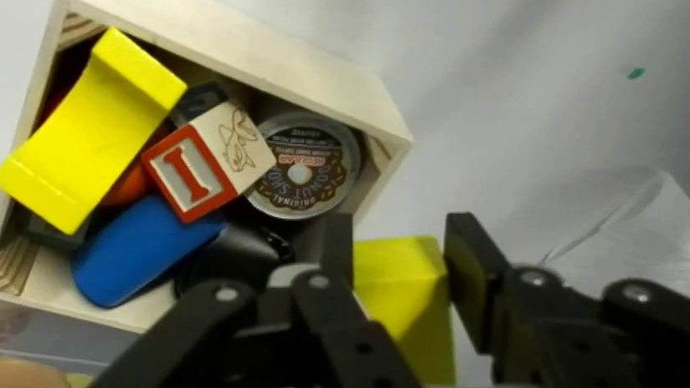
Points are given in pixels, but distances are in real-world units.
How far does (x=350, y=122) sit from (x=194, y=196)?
0.062 metres

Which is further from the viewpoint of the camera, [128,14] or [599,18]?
[599,18]

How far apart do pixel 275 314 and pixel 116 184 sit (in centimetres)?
12.3

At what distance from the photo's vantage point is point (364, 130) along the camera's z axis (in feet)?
0.733

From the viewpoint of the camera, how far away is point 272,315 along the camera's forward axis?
0.401 feet

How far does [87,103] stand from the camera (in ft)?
0.635

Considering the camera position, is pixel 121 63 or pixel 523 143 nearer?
pixel 121 63

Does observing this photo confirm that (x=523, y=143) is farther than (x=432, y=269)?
Yes

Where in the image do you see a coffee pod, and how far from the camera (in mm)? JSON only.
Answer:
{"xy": [300, 167], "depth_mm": 242}

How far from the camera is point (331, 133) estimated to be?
9.32 inches

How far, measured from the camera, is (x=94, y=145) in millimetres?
197

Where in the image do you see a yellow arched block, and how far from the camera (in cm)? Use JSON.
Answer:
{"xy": [93, 134], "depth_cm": 19.7}

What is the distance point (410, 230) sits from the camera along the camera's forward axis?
0.332 m

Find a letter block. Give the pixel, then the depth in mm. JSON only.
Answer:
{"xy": [187, 176], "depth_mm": 213}

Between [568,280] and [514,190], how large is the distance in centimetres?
7.9

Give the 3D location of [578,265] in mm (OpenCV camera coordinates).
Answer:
(134, 41, 366)

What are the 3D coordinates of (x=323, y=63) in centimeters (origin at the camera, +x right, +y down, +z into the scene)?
(-0.9, -5.3, 24.6)

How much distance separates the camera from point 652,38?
292mm

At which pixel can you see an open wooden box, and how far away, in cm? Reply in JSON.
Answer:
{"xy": [230, 42], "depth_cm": 21.5}

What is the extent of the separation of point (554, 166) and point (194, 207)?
0.195m

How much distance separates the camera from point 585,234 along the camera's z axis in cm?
35.6

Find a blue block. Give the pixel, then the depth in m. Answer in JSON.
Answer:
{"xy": [141, 250], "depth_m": 0.233}
